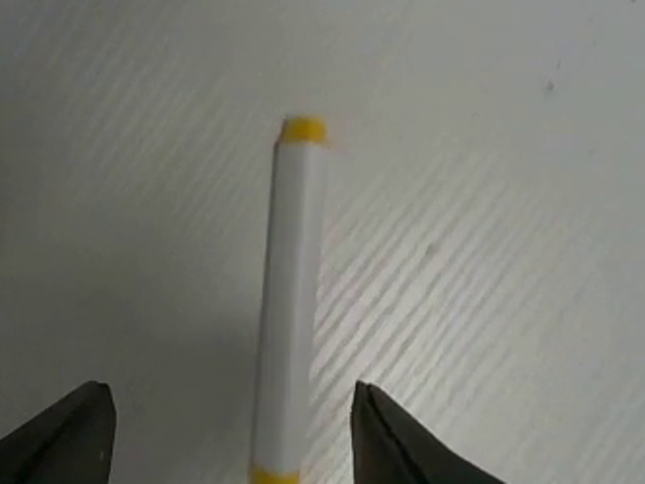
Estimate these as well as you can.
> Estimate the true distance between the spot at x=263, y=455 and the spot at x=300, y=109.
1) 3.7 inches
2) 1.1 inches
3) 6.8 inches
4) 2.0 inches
1) 3.7 inches
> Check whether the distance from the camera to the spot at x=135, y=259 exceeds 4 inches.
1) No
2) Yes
2) Yes
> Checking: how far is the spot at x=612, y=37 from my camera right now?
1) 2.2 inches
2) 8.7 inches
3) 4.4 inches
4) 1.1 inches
2) 8.7 inches
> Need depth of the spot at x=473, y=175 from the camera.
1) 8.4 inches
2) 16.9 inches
1) 8.4 inches
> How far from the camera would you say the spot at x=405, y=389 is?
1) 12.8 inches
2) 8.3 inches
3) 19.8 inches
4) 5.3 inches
2) 8.3 inches
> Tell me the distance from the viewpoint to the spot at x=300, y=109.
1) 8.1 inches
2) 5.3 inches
1) 8.1 inches
